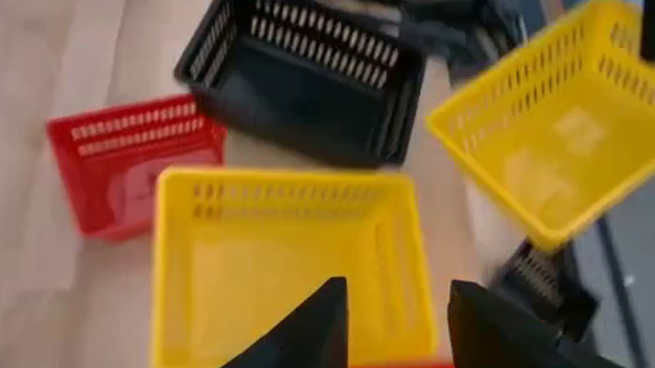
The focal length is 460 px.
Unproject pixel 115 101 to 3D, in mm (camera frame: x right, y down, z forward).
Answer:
(-218, -84, 497)

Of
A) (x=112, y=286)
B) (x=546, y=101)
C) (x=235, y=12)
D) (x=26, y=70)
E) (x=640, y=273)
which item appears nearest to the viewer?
(x=546, y=101)

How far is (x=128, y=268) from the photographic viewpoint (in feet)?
1.40

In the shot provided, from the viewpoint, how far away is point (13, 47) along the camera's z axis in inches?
19.48

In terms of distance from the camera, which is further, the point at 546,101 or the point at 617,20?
the point at 546,101

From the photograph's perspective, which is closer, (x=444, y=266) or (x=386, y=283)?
(x=386, y=283)

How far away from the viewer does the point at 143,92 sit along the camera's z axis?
0.51m

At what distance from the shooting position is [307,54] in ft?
1.25

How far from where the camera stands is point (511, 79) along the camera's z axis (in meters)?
0.31

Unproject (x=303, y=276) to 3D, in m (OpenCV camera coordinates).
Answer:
(-0.016, 0.062, 0.307)

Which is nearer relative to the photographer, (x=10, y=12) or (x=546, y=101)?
(x=546, y=101)

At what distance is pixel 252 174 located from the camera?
27.9cm

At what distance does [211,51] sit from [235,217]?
0.12 meters

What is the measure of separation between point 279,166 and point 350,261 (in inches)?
3.48

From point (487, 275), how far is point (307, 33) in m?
0.34

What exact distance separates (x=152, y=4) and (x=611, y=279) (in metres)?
1.71

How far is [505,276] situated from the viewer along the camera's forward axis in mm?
522

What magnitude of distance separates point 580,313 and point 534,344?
0.50 metres

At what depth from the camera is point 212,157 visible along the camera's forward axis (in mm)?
497

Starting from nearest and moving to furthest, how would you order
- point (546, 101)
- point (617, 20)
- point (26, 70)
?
1. point (617, 20)
2. point (546, 101)
3. point (26, 70)

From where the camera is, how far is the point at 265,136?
13.07 inches

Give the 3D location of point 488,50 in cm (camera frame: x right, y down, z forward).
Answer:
(23.5, -19.3, 66.5)

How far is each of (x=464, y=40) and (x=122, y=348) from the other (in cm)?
57.7
